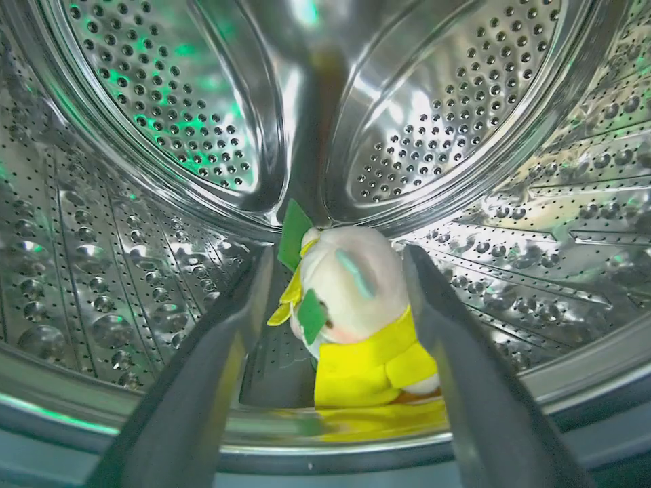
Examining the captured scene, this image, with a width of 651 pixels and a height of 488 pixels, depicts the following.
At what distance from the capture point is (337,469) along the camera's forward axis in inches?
5.53

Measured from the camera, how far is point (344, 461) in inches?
5.50

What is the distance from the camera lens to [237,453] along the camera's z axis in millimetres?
142

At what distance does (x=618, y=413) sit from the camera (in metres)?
0.112

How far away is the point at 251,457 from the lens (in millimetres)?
141

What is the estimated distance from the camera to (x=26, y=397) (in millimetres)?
122

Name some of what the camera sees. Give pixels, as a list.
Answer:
- plush toy (353, 297)

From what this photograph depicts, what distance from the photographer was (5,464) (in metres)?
0.107

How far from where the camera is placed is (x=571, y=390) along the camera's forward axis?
0.415 ft
